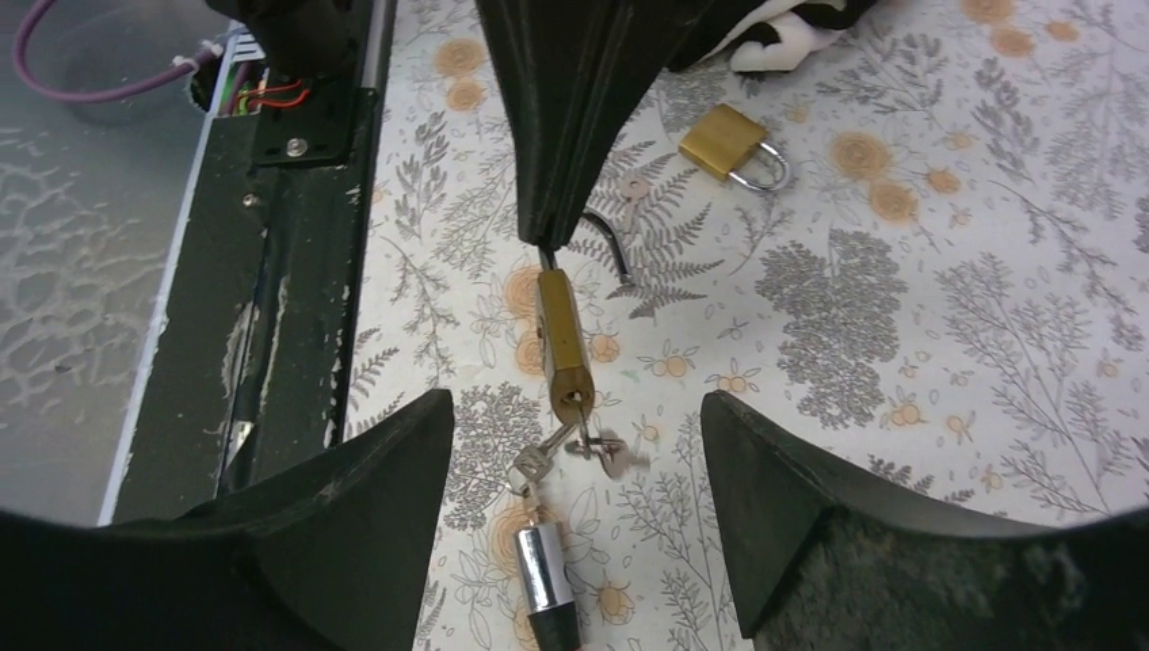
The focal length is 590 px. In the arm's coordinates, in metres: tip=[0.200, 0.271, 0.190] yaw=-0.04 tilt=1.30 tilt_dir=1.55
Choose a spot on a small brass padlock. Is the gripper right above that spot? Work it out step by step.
Small brass padlock: pixel (724, 141)
Spot straight below the gripper: (580, 419)
Error right in the image ≈ 0.086 m
Error up in the image ≈ 0.229 m
Image right, in the arm's axes = (cos(yaw), sin(yaw)) = (cos(-0.04), sin(-0.04)) = (0.999, -0.040)
Image up, in the arm's axes = (-sin(yaw), cos(yaw)) = (0.040, 0.999)
Move = error right × image right + error up × image up = 0.086 × (0.999, -0.040) + 0.229 × (0.040, 0.999) = (0.095, 0.225) m
Target = tip + move = (0.200, 0.271) + (0.095, 0.225) = (0.295, 0.496) m
Length of the move = √(0.095² + 0.225²) = 0.244 m
Lined up (within 0.02 m)? 0.244 ≥ 0.02, so no
